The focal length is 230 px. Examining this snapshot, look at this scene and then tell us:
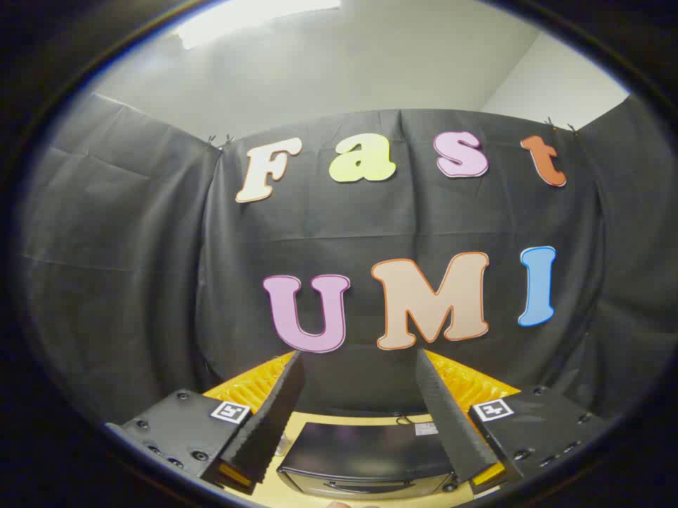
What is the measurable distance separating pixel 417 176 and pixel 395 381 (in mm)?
762

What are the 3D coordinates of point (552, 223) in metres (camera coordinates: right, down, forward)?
(0.748, -0.140, 0.552)

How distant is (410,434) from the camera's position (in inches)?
16.44

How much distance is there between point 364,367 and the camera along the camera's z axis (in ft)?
2.055

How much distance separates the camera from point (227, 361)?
73.3 cm

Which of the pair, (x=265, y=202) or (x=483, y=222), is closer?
(x=483, y=222)

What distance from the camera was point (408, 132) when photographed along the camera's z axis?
73.4 centimetres

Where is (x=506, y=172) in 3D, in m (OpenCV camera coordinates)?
(0.586, -0.349, 0.620)

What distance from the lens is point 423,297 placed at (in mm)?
611

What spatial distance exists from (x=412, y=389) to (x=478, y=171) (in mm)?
869

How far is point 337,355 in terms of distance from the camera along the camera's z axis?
64.9 cm

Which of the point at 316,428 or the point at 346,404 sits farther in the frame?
the point at 346,404

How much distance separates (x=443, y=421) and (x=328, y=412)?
786 millimetres

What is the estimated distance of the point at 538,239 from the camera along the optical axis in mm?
561

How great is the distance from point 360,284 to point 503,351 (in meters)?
0.545

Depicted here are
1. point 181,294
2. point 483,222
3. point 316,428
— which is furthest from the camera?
point 181,294

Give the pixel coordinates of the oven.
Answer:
[364, 455]

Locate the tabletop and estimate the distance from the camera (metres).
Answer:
(299, 419), 0.548 metres

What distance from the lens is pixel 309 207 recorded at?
75.9cm
